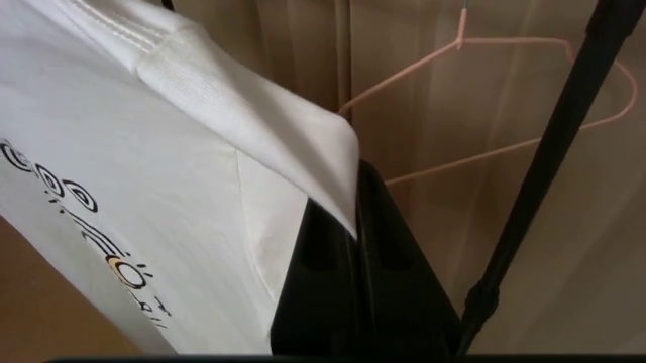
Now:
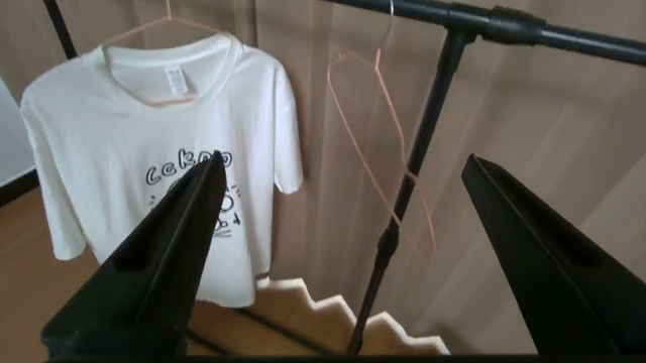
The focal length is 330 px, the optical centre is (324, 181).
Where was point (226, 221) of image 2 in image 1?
hidden
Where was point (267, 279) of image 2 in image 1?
hidden
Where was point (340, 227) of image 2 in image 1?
[447, 249]
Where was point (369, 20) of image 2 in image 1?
out of view
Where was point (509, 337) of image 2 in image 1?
out of view
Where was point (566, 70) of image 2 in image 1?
out of view
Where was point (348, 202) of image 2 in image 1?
[458, 221]
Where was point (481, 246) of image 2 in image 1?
out of view
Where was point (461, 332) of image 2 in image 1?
out of view
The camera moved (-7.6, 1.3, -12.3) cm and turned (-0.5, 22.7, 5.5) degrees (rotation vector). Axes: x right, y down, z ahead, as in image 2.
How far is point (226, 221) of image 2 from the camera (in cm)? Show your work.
Match in image 1: hidden, so can't triangulate
Depth by eye ~ 77.9 cm
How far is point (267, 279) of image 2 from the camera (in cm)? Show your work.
Match in image 1: hidden, so can't triangulate
Depth by eye ~ 142.7 cm
